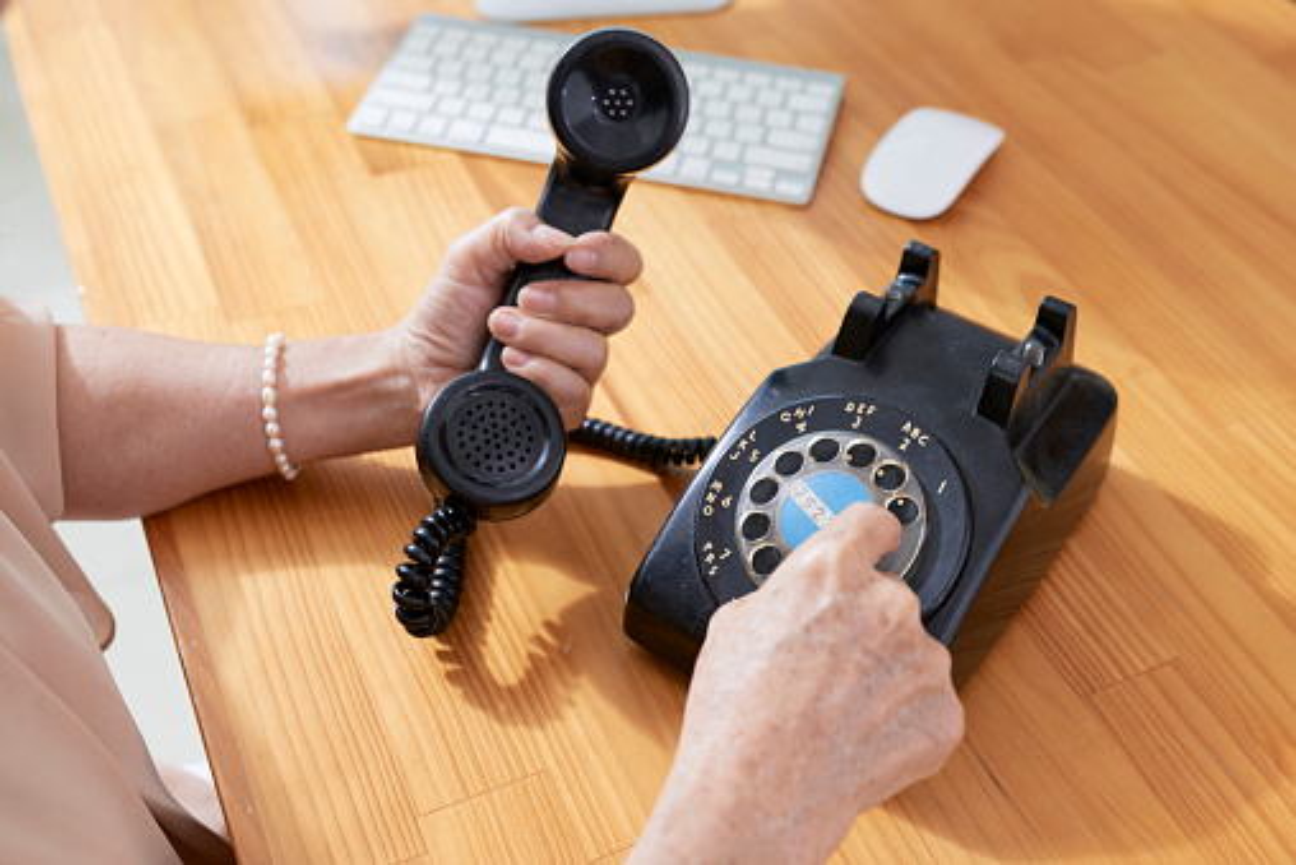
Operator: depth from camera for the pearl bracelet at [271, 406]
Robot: Roughly 33.1 in
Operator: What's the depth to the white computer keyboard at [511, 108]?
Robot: Roughly 40.7 in
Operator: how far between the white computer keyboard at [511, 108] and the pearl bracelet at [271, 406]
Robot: Roughly 10.7 in
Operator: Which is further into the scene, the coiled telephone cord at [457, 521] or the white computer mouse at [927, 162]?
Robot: The white computer mouse
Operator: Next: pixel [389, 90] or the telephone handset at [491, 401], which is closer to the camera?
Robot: The telephone handset at [491, 401]
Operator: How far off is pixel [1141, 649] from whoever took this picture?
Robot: Roughly 30.5 in
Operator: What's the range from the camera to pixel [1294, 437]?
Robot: Roughly 33.6 in
